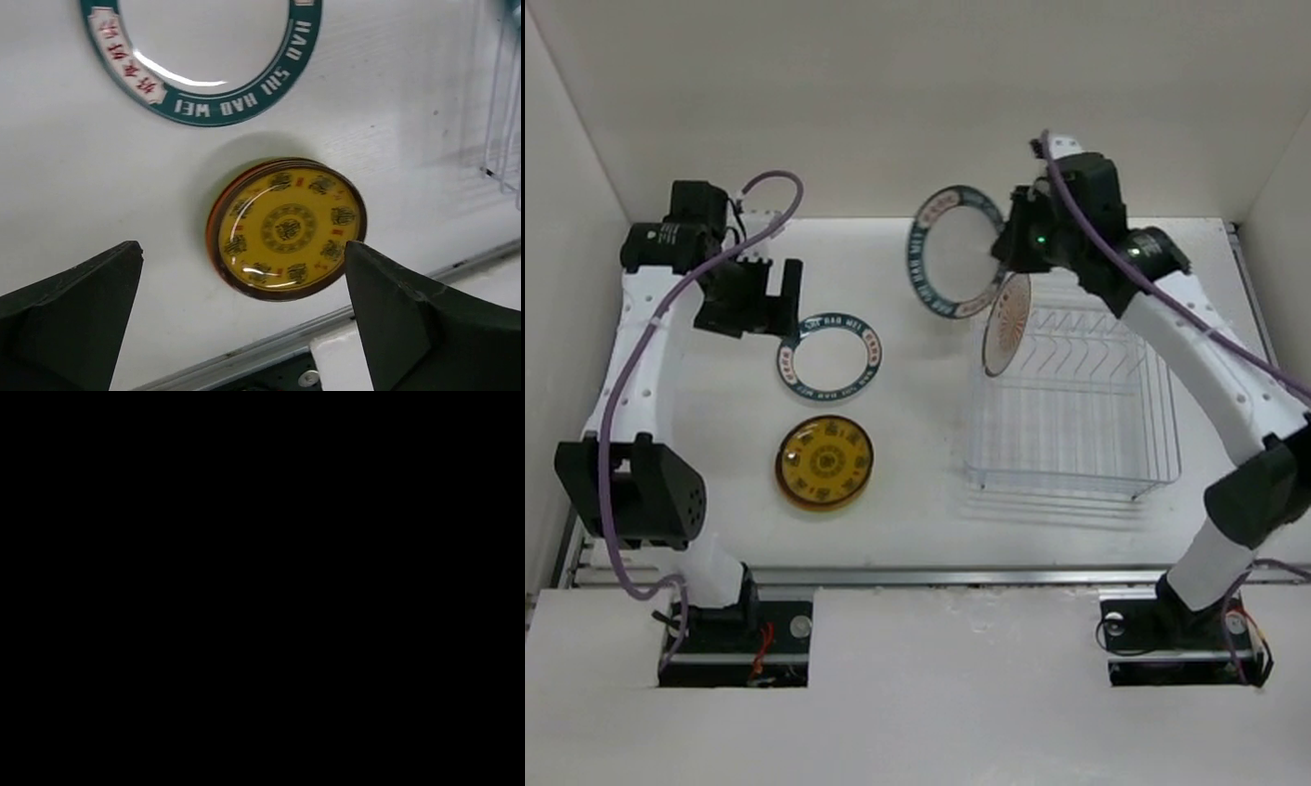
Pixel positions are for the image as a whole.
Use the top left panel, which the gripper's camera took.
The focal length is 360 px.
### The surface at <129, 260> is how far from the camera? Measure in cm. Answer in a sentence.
In this image, the depth of the surface at <129, 260> is roughly 13.5 cm.

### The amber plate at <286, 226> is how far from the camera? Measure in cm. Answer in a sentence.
In this image, the depth of the amber plate at <286, 226> is roughly 35.0 cm.

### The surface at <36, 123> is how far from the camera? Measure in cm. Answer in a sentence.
In this image, the depth of the surface at <36, 123> is roughly 28.5 cm.

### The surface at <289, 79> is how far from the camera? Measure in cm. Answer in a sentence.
In this image, the depth of the surface at <289, 79> is roughly 30.8 cm.

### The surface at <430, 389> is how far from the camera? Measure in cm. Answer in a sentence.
In this image, the depth of the surface at <430, 389> is roughly 7.6 cm.

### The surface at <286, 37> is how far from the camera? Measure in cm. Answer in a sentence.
In this image, the depth of the surface at <286, 37> is roughly 30.1 cm.

